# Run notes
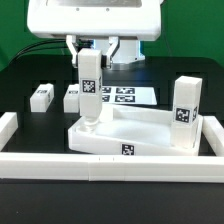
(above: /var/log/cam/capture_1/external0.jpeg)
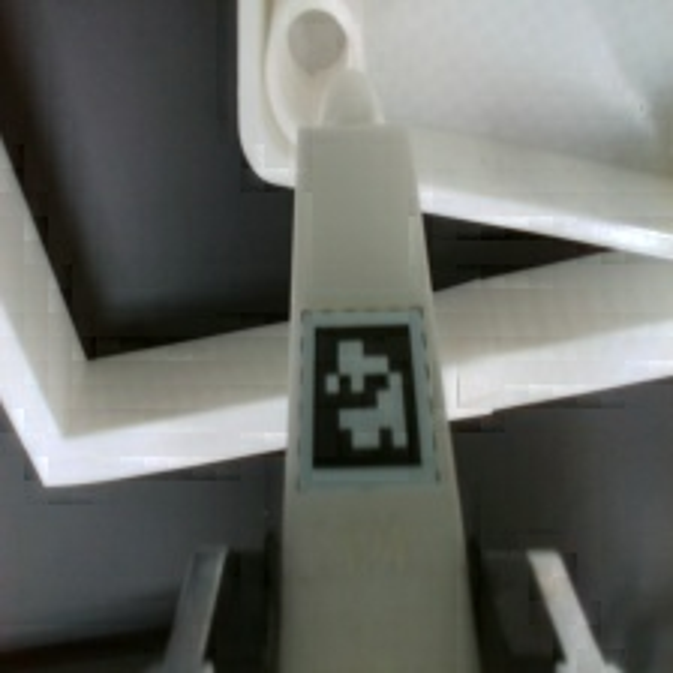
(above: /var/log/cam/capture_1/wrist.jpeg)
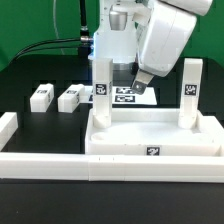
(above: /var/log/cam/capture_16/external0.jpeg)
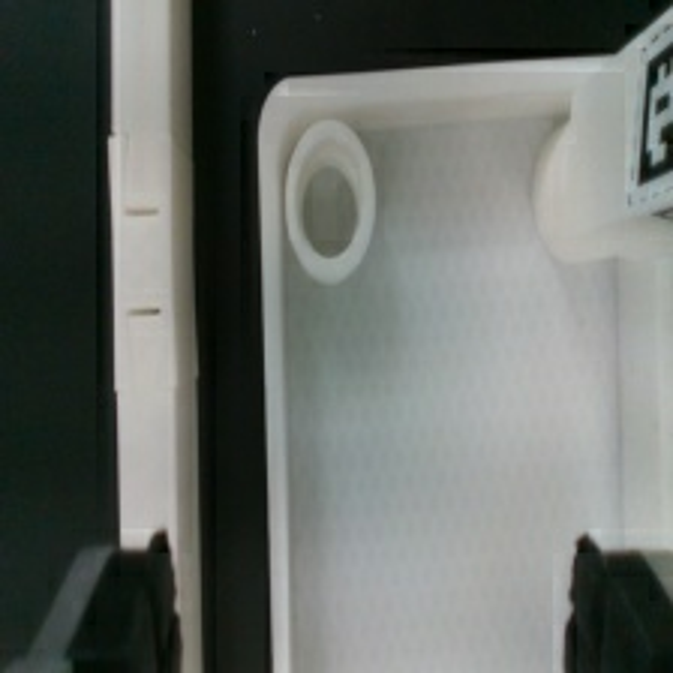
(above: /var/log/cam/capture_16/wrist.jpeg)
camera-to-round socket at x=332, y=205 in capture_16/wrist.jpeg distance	19.8 centimetres
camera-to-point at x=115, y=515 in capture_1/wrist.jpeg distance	30.0 centimetres
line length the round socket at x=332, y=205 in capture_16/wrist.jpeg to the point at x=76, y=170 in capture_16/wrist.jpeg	10.5 centimetres
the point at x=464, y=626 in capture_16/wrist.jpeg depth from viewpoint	20.2 centimetres
